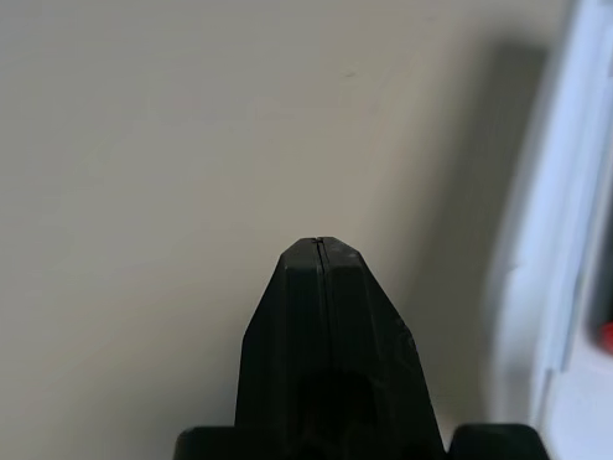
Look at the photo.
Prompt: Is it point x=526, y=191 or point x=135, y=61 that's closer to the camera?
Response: point x=526, y=191

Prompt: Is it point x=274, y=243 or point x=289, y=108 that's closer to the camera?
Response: point x=274, y=243

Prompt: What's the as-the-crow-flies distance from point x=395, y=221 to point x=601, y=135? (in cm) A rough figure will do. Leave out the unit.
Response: 9

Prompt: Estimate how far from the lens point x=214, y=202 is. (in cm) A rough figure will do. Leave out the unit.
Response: 20

